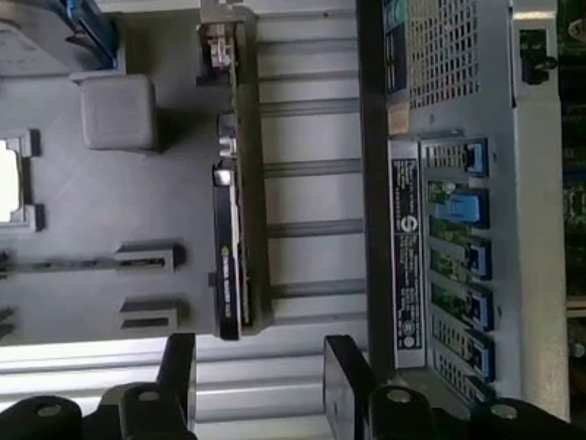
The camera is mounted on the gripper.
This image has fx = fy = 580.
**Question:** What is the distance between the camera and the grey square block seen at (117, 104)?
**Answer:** 0.229 metres.

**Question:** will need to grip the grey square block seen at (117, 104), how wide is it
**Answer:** 0.028 metres.

